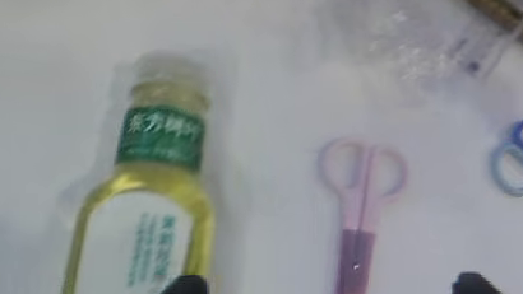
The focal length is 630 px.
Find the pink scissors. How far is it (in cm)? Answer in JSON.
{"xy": [356, 236], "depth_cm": 34.7}
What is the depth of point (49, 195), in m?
0.32
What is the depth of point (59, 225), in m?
0.32
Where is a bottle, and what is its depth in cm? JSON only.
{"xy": [146, 223], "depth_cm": 26.9}
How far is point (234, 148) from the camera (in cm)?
35.2
